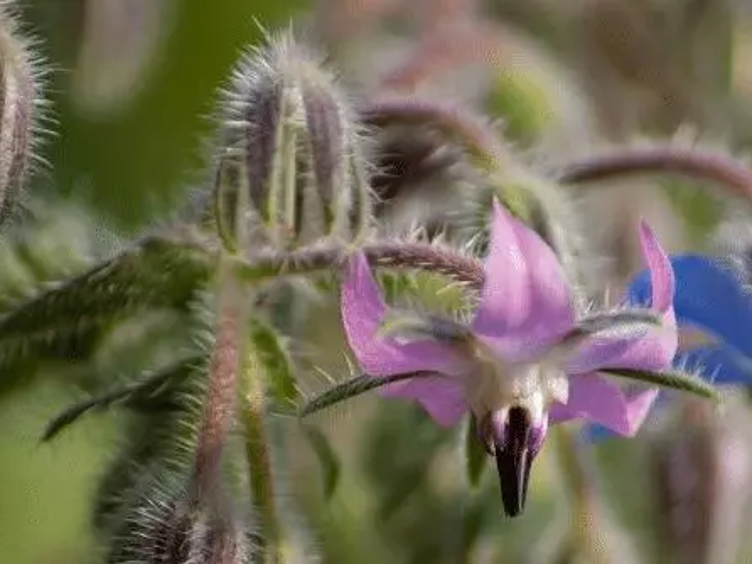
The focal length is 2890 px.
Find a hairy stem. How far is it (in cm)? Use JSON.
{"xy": [375, 258], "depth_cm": 18.6}
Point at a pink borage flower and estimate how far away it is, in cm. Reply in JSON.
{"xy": [516, 349], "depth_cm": 18.8}
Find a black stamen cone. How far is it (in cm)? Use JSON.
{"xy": [515, 462], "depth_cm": 18.6}
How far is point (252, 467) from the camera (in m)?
0.190
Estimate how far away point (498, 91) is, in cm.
24.9
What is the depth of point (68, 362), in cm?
22.0
